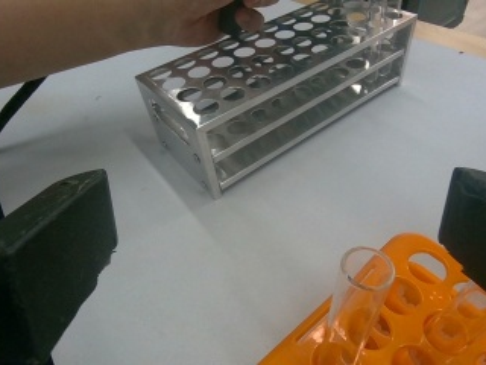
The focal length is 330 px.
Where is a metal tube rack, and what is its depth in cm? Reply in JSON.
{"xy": [248, 95], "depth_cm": 23.7}
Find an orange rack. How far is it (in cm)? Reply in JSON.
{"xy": [422, 292], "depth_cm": 15.2}
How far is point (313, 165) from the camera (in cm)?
28.5
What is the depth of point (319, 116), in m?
0.30
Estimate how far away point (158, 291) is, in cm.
21.8
